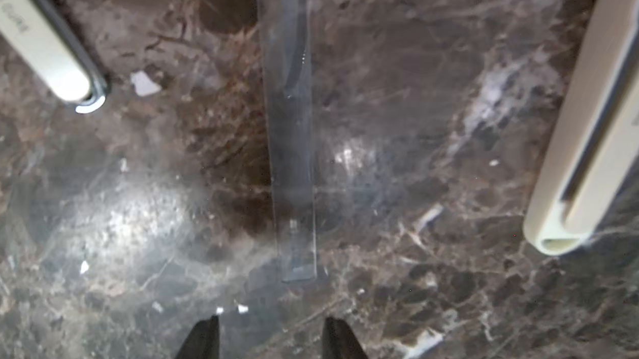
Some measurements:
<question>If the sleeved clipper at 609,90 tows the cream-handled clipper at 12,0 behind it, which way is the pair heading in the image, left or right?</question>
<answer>Right</answer>
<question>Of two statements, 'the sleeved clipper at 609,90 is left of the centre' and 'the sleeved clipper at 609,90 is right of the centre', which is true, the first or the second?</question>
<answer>The second</answer>
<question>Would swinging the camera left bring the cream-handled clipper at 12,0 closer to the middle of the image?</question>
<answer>Yes</answer>
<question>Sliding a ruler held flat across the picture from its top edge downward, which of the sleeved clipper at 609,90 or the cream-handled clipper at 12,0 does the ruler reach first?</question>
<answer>The cream-handled clipper</answer>
